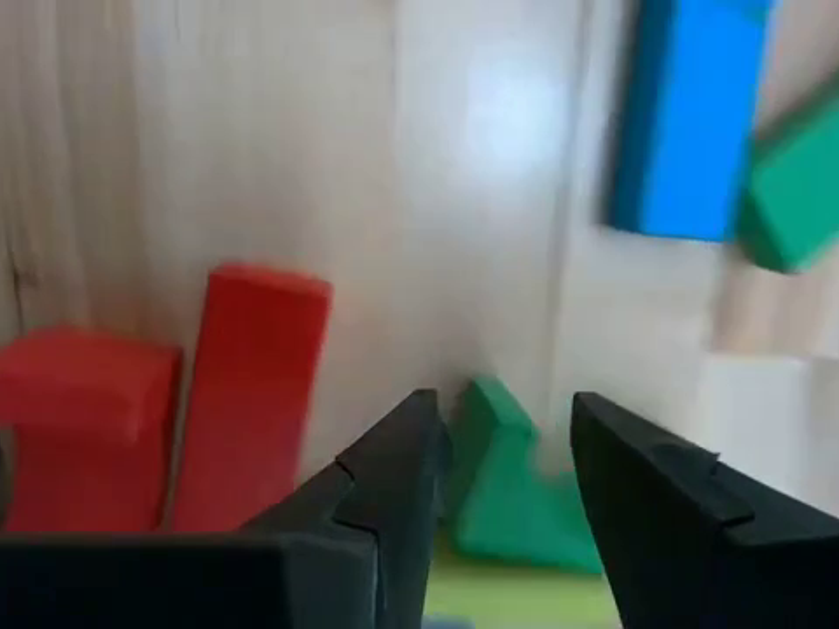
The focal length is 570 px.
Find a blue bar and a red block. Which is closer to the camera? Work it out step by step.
Blue bar: pixel (684, 114), depth ≈ 11.9 cm
Red block: pixel (63, 420), depth ≈ 9.7 cm
Comparison: 9.7 < 11.9
Answer: red block
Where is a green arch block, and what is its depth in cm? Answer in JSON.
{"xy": [504, 486], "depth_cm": 12.1}
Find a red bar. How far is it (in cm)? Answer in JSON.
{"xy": [247, 420], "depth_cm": 11.7}
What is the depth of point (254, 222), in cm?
12.2
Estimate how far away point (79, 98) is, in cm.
11.0
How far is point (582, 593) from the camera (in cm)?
13.6
